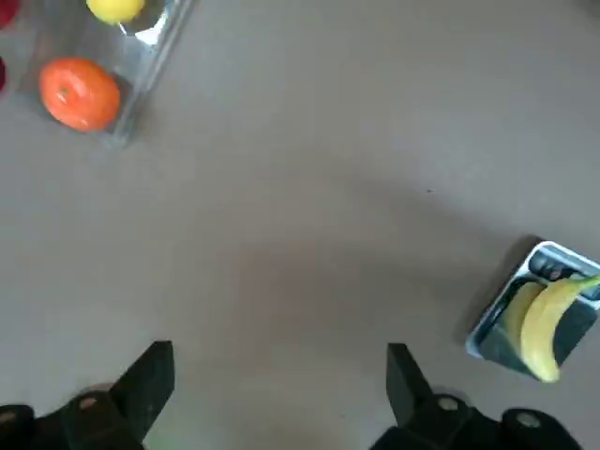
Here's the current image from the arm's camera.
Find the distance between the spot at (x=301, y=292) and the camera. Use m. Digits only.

0.56

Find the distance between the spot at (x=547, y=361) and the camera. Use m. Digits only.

0.49

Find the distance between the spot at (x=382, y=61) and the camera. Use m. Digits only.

0.47

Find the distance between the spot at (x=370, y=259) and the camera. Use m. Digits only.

0.54

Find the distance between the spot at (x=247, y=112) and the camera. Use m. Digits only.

0.48

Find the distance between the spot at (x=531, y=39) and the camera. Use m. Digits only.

0.46

